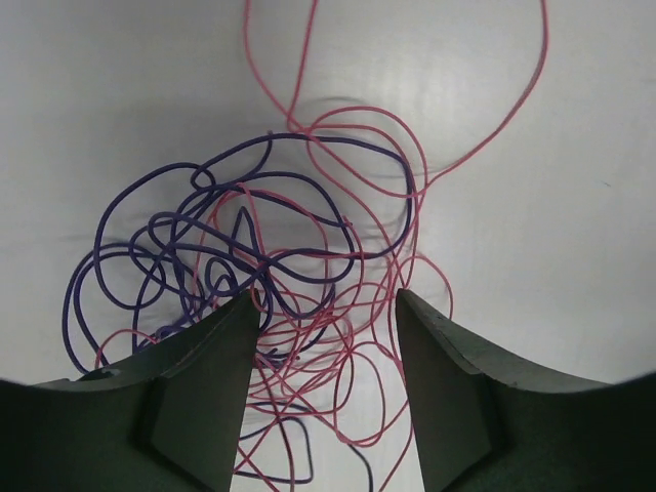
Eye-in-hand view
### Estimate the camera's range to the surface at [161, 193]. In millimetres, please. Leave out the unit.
162

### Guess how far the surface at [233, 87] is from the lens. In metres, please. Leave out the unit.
0.147

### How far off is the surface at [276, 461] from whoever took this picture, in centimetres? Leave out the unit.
23.5

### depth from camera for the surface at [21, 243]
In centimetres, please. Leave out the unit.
16.6

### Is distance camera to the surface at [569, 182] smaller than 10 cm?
no

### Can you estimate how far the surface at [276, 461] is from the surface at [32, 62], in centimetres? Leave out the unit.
22.1

